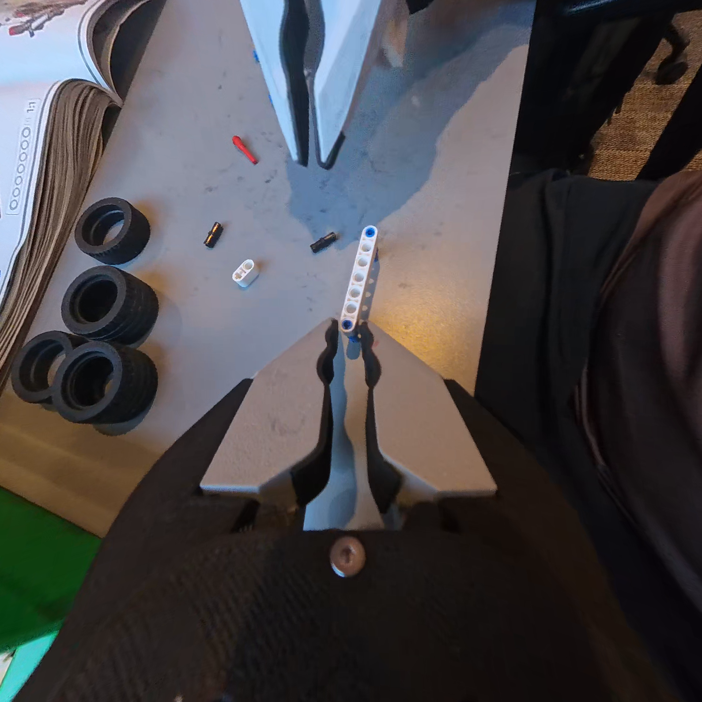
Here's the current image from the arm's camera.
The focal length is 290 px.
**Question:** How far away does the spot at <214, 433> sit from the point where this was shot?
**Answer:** 77 millimeters or so.

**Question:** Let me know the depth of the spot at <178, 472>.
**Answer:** It's 67 millimeters away.

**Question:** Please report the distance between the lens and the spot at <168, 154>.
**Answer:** Maybe 214 millimeters.

